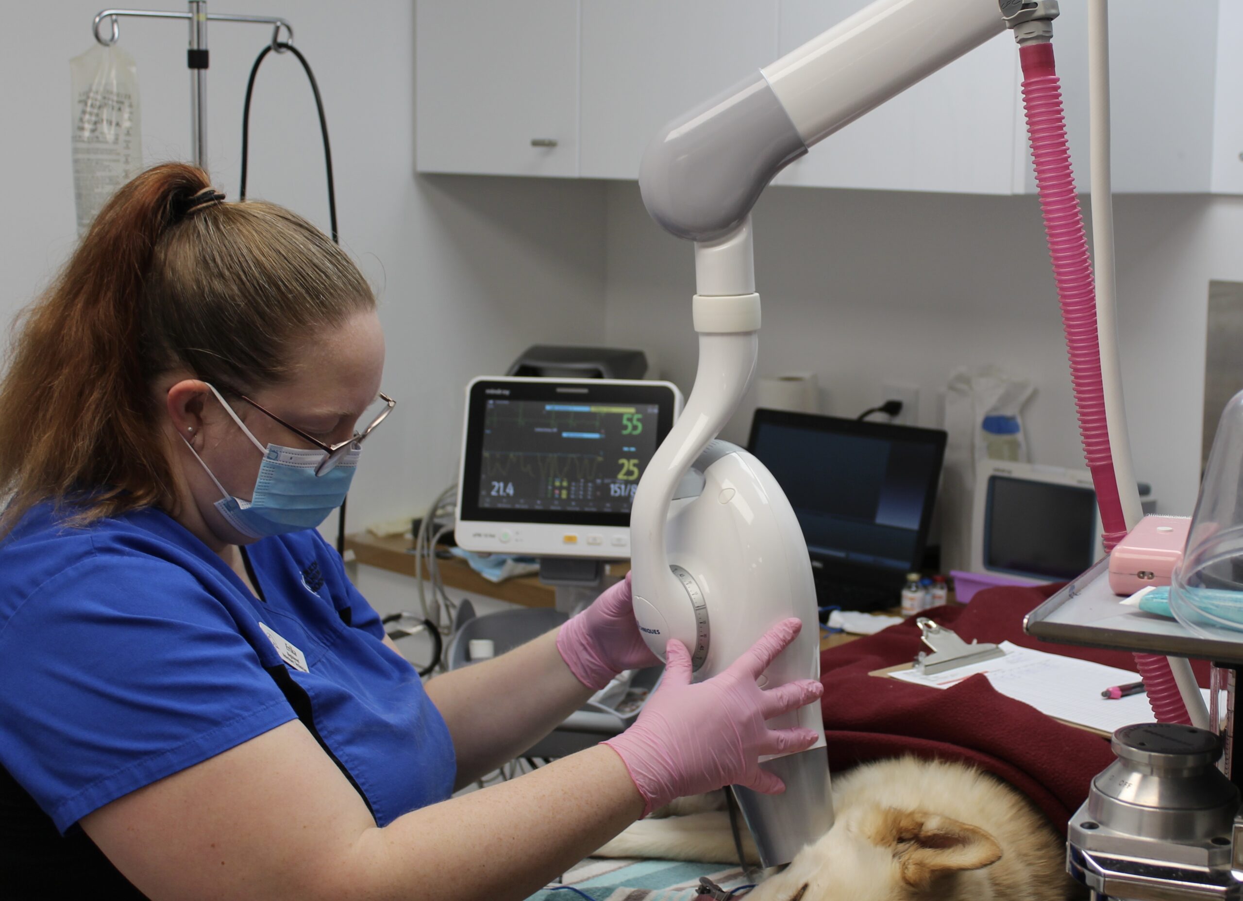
How far is the vital signs monitor at pixel column 557, row 464 from where the picture was taken?
245 cm.
How far is the black cord at pixel column 327, row 171 from where the picture was taken?
285 cm.
How far is pixel column 848, row 332 from where the picture was taken?
323 cm.
